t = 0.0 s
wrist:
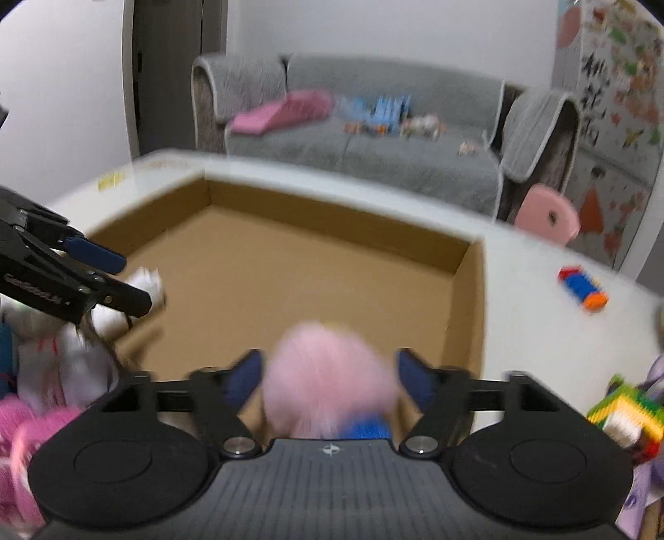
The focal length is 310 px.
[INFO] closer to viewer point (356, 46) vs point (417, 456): Point (417, 456)
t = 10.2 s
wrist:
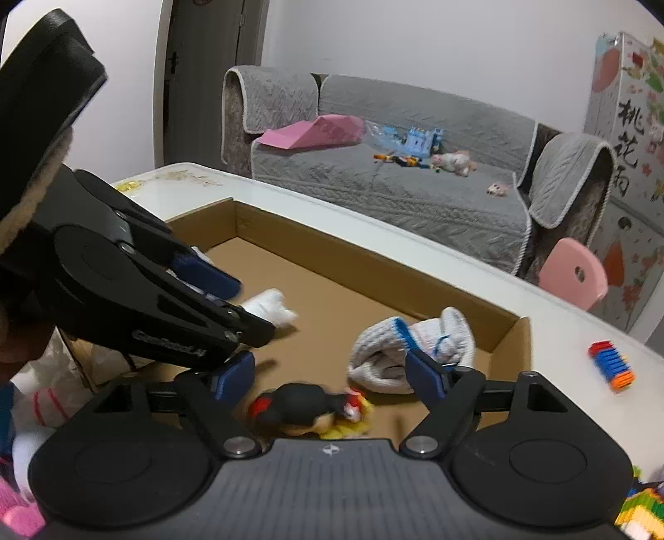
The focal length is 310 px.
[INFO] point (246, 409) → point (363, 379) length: 73 millimeters
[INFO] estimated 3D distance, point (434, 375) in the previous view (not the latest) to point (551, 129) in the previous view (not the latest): 971 millimeters
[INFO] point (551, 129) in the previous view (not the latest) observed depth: 663 millimeters
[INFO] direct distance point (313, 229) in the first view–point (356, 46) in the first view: 1594 millimeters
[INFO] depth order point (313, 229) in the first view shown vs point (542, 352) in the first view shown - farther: Point (313, 229) in the first view shown
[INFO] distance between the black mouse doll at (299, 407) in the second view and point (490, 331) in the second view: 173 millimeters
